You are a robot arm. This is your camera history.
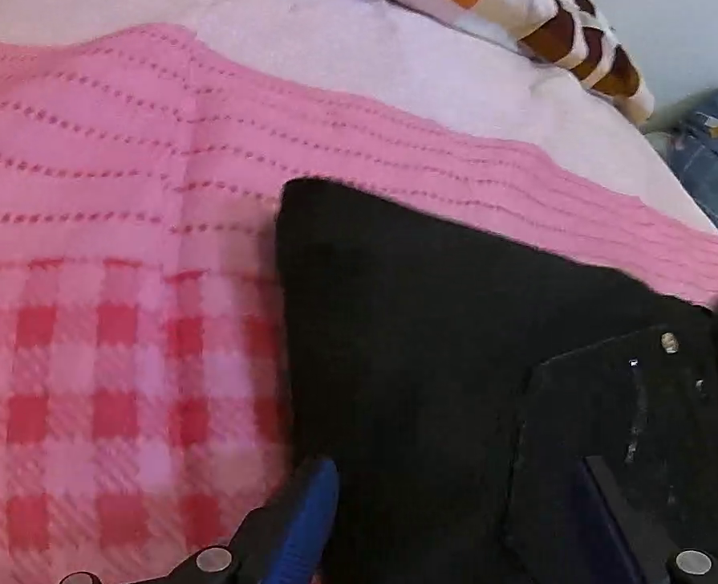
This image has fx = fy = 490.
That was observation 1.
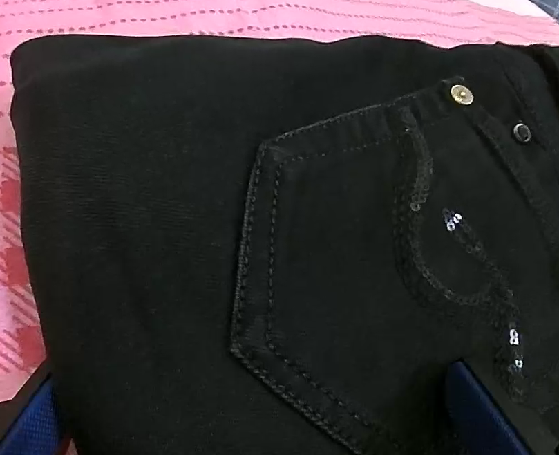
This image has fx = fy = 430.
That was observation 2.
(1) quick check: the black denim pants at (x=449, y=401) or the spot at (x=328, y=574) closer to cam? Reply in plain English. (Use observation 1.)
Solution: The spot at (x=328, y=574) is closer.
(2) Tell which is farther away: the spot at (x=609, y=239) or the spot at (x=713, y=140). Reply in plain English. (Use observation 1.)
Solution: The spot at (x=713, y=140) is the farther one.
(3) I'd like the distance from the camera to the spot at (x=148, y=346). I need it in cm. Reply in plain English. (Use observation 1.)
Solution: Approximately 13.6 centimetres.
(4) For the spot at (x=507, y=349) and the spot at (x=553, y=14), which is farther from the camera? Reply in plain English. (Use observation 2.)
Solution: Probably the spot at (x=553, y=14).
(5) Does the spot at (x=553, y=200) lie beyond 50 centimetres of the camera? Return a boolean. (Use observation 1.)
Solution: false
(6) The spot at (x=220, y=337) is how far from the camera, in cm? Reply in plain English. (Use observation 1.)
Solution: That's 14.9 centimetres.
